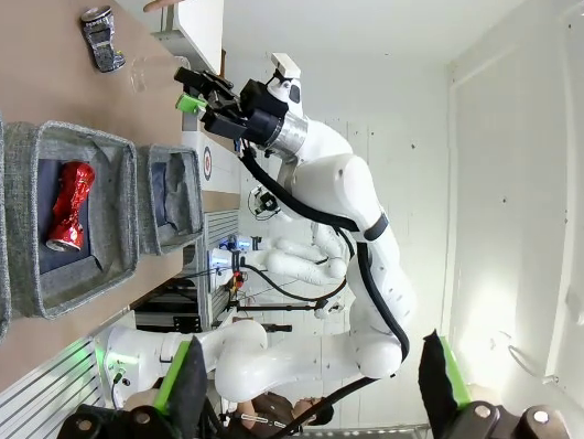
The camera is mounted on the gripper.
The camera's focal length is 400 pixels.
The surface at (489, 330) has a depth from the camera of 2.83 metres.
Judging by eye, the surface at (466, 190) is 3.38 metres from the camera.
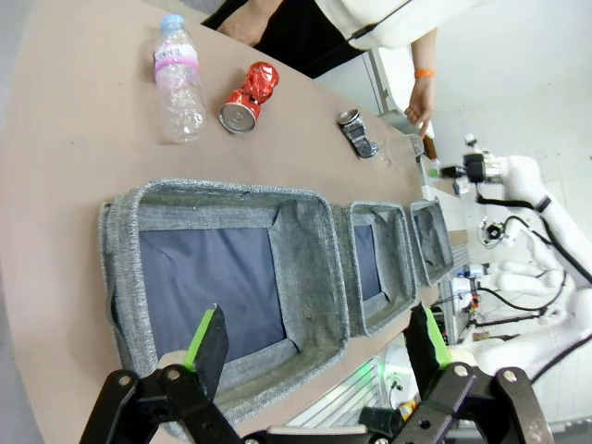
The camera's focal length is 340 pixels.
The surface at (518, 57) has a depth from the camera of 2.27 metres.
Judging by eye, the surface at (462, 121) is 3.31 metres from the camera.
